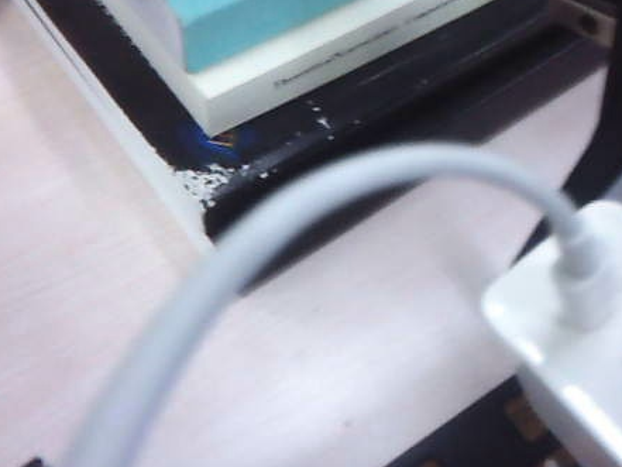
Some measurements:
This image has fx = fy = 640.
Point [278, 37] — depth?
0.23 meters
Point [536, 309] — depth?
0.11 meters
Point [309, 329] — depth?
0.25 meters
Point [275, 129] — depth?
0.24 meters
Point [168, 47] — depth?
0.22 meters
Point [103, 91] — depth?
0.25 meters
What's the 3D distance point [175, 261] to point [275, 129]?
0.07 meters
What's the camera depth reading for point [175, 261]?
0.26 meters
